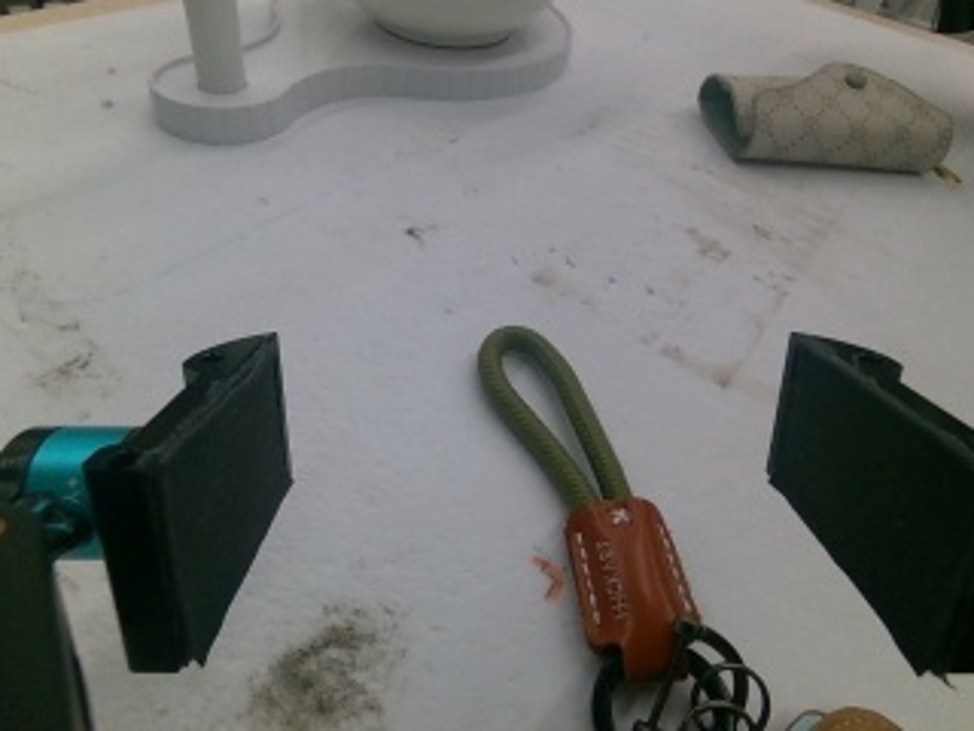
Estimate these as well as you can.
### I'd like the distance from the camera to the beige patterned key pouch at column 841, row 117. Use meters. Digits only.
0.311

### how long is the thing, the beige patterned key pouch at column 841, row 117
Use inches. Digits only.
4.7

